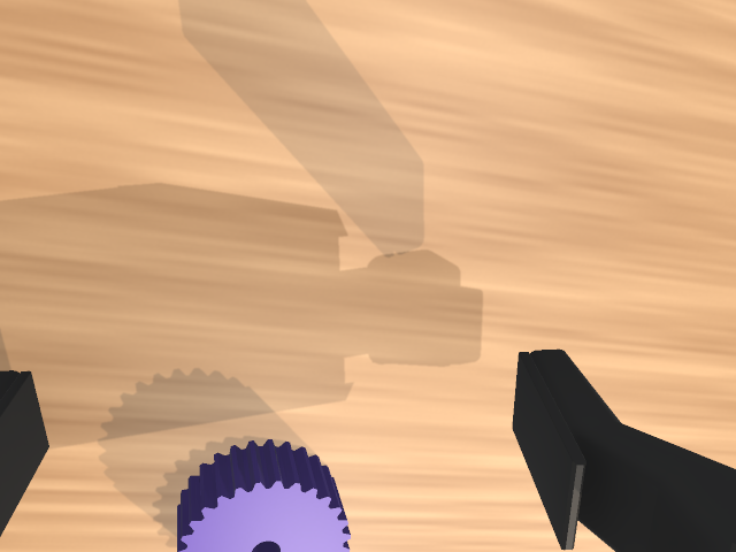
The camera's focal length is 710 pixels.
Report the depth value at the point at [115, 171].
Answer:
11.5 centimeters
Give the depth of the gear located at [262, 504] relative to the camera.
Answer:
13.2 centimeters
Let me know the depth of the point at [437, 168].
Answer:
12.9 centimeters
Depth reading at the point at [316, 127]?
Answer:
12.1 centimeters
